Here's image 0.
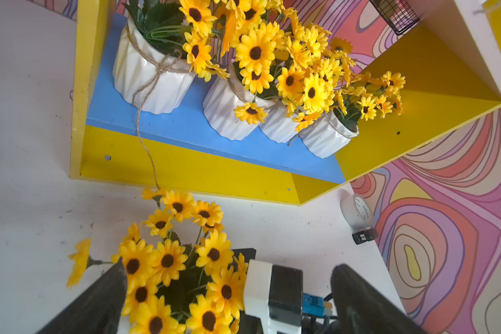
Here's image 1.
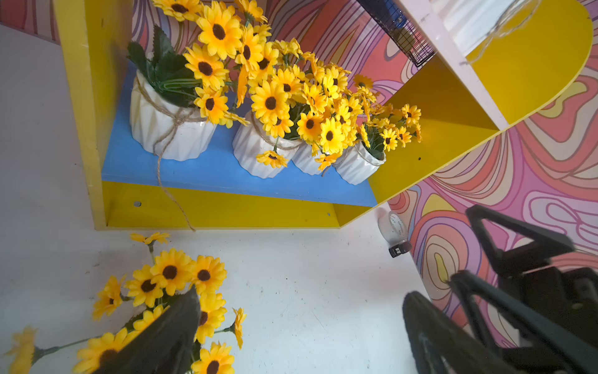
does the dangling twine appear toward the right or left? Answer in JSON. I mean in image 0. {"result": "left"}
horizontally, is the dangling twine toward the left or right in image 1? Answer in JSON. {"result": "right"}
